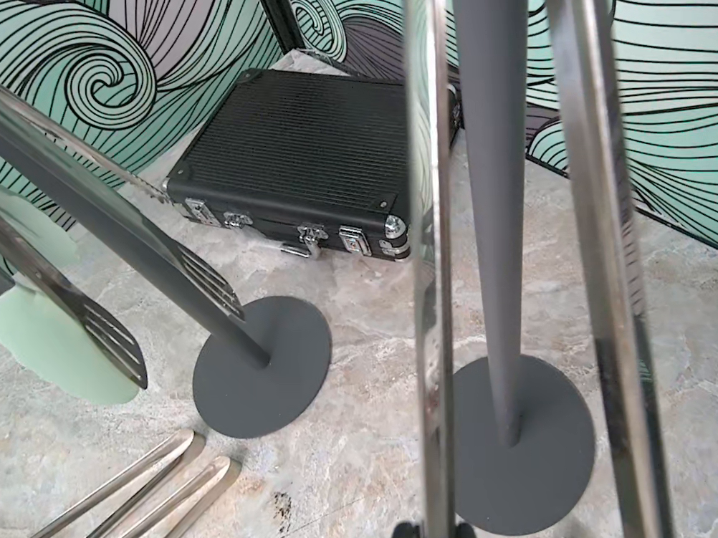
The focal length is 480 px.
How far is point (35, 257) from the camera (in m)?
0.242
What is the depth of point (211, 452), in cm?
44.1
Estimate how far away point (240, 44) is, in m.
0.755
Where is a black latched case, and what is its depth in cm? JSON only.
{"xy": [294, 164], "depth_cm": 54.4}
